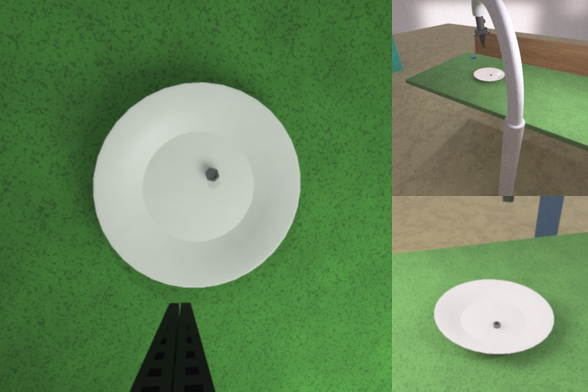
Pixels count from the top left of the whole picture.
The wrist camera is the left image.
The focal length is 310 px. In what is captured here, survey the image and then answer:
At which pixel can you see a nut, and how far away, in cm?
(216, 176), 32.0 cm

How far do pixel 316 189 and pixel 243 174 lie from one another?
0.091 m

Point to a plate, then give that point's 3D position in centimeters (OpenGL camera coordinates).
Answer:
(175, 192), at (-2.0, 0.4, -32.4)

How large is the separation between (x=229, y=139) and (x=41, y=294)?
0.843 feet

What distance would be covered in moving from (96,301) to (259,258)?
0.186 m

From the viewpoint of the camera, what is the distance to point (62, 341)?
349mm

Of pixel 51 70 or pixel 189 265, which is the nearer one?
pixel 51 70

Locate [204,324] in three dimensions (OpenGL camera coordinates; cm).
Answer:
(1.1, -15.4, -36.8)

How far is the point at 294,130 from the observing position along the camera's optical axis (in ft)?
1.080

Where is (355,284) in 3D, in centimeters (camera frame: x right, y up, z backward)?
(20.3, -11.3, -38.3)

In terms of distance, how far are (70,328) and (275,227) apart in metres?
0.252

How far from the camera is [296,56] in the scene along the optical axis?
31.3 centimetres

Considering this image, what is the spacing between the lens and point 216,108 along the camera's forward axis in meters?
0.300

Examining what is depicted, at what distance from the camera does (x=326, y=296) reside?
0.382 m

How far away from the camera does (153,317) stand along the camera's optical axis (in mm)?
357

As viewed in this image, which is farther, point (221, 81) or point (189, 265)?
point (189, 265)

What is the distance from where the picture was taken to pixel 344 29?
1.025 ft

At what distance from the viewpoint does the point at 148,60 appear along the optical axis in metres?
0.297
